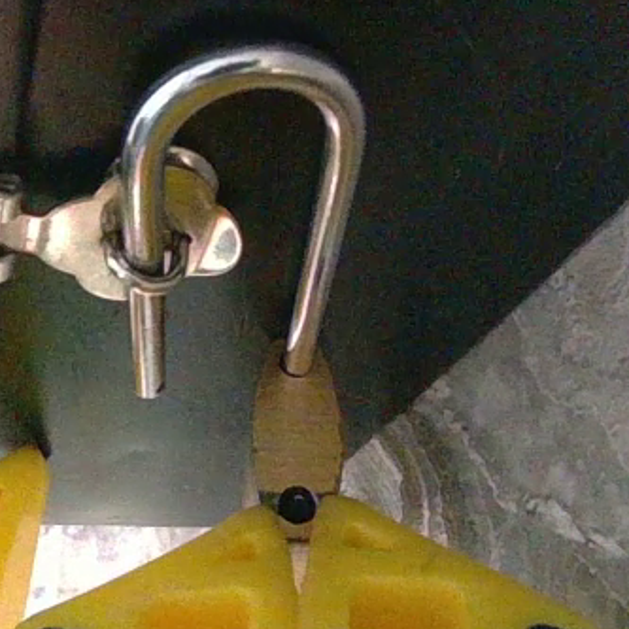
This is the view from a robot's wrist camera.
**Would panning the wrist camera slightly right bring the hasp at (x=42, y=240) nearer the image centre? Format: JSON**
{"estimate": "no"}

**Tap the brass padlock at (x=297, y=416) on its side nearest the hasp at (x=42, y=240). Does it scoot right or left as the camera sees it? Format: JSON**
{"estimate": "right"}

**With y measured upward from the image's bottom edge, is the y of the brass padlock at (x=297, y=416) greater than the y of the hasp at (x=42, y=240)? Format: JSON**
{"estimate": "no"}

